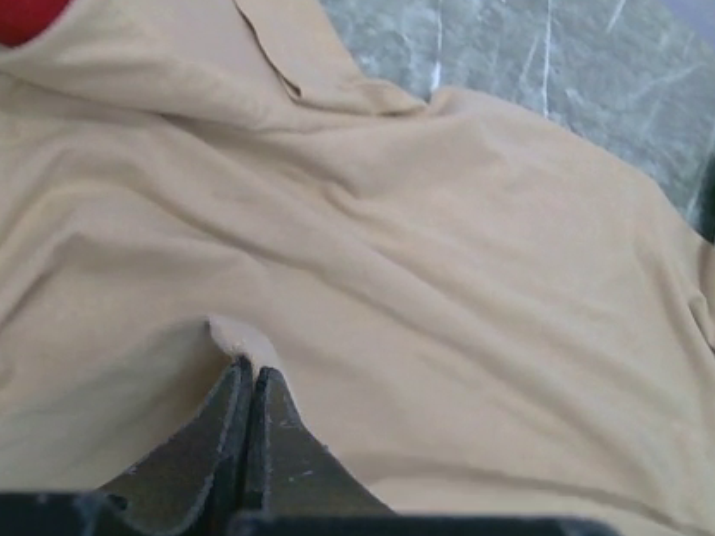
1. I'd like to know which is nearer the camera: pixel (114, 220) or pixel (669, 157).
pixel (114, 220)
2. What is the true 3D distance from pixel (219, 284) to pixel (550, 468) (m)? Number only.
0.26
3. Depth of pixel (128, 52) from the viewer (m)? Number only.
0.27
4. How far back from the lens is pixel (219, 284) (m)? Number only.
0.33
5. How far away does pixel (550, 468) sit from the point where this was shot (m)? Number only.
0.45
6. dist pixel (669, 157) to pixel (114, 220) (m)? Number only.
0.45
